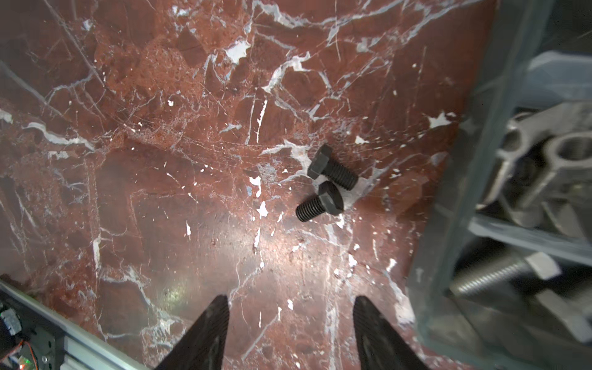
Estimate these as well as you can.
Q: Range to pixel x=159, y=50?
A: 0.189 metres.
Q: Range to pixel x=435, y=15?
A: 0.131 metres.
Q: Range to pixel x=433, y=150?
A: 0.140 metres.
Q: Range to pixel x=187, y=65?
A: 0.184 metres.
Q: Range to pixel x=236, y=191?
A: 0.186 metres.
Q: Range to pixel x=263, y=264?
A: 0.187 metres.
